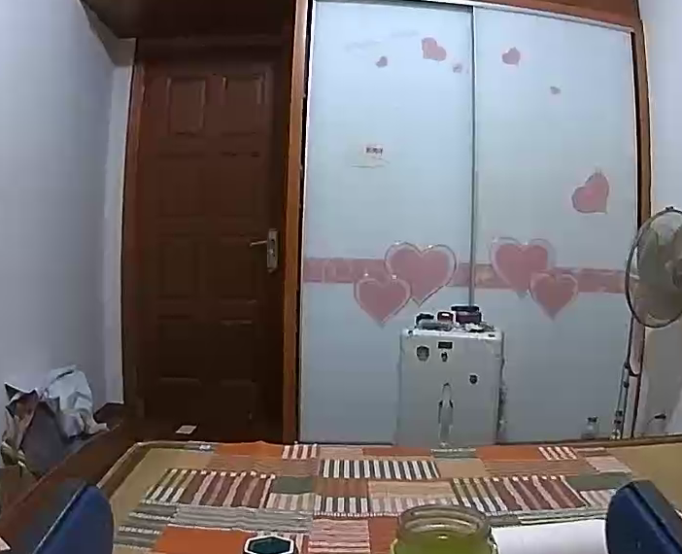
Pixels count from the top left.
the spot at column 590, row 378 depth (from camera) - 2.42 meters
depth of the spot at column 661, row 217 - 1.90 meters
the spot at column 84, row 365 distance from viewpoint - 2.68 meters
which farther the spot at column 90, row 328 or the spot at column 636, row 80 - The spot at column 90, row 328
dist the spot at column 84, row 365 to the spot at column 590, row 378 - 2.34 meters
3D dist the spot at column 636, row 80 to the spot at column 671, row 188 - 0.55 meters
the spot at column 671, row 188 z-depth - 2.21 meters
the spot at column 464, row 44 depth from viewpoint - 2.39 meters
